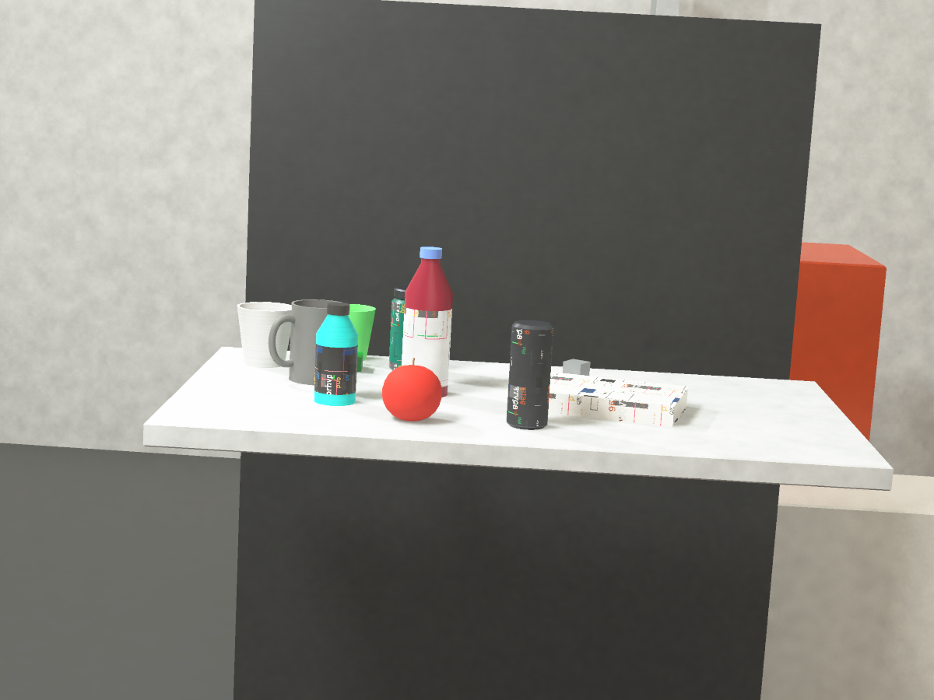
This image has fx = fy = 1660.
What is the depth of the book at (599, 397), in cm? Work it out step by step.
Physical span ~ 19.2 cm
Endpoints: (549, 392), (686, 407)
Span in pixels = sqrt((686 - 549)**2 + (407 - 392)**2) = 138 px
Depth = focal length * physical span / span in pixels = 1660 * 19.2 / 138 = 231.0 cm
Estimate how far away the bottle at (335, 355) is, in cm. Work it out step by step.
Physical span ~ 13.5 cm
Endpoints: (334, 405), (338, 303)
Span in pixels = sqrt((338 - 334)**2 + (405 - 303)**2) = 102 px
Depth = focal length * physical span / span in pixels = 1660 * 13.5 / 102 = 219.7 cm
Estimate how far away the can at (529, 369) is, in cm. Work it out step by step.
Physical span ~ 13.9 cm
Endpoints: (526, 429), (533, 321)
Span in pixels = sqrt((533 - 526)**2 + (429 - 321)**2) = 108 px
Depth = focal length * physical span / span in pixels = 1660 * 13.9 / 108 = 213.6 cm
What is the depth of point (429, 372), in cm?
210.2
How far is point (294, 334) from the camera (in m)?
2.308
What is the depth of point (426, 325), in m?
2.241
